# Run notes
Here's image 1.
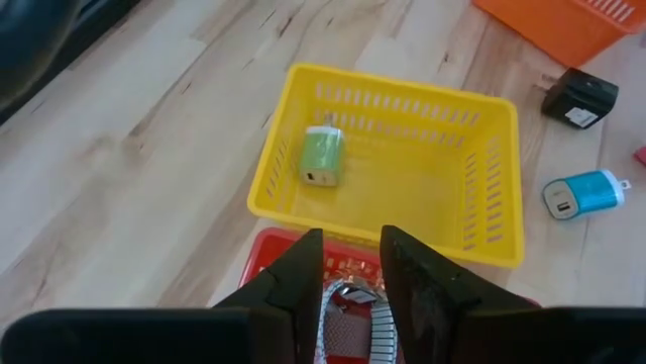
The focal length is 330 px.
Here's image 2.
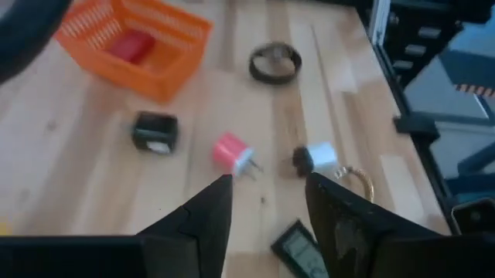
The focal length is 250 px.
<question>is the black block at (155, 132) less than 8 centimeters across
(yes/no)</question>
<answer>yes</answer>
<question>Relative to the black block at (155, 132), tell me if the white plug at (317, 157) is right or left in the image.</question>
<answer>right</answer>
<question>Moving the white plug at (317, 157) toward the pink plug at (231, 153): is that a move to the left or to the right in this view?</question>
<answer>left</answer>
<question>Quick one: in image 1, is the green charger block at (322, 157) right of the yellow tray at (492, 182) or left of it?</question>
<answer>left</answer>
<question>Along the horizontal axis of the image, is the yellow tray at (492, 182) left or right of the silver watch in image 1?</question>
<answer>right</answer>
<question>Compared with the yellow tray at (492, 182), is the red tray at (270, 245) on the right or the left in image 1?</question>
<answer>left</answer>
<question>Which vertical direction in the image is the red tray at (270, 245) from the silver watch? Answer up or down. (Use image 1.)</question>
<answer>up</answer>
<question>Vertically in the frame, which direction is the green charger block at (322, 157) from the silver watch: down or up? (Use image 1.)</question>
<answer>up</answer>
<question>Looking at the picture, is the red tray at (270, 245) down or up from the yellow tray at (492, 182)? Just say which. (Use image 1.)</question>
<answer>down</answer>
